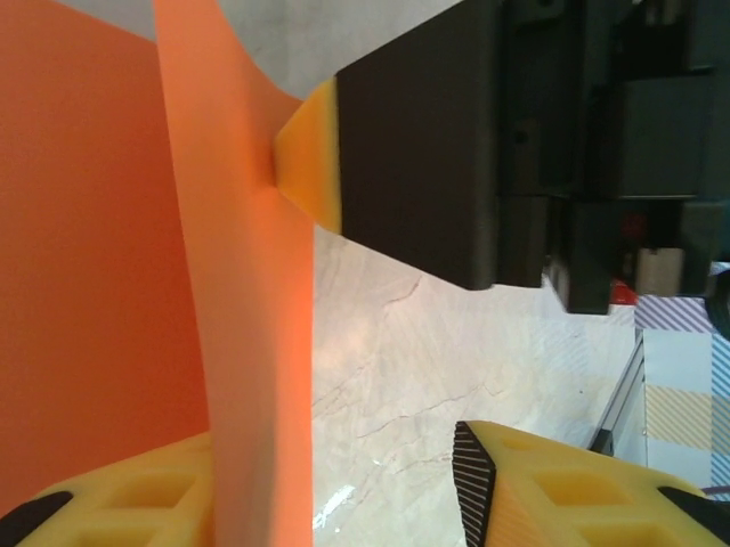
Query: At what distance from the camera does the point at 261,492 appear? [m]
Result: Looks like 0.086 m.
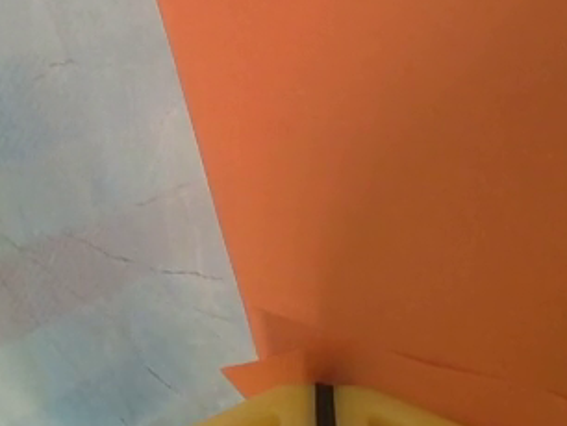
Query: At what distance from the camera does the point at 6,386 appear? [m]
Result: Looks like 0.221 m.
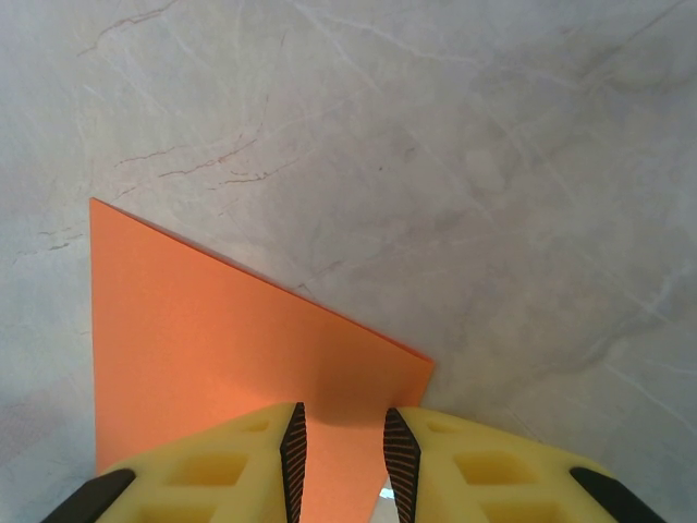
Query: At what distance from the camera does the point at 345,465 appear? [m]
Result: Looks like 0.101 m.
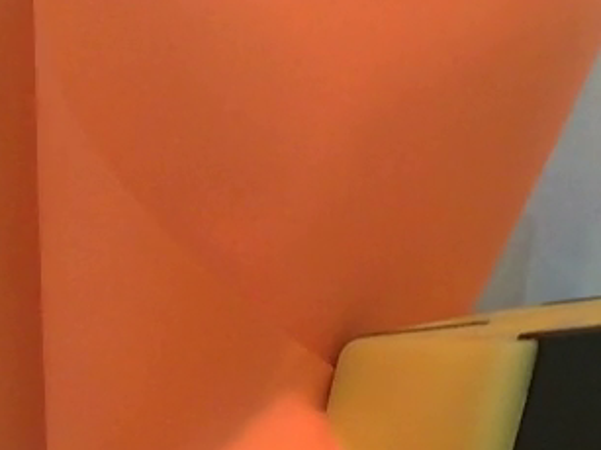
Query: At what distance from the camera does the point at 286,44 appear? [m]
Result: Looks like 0.109 m.
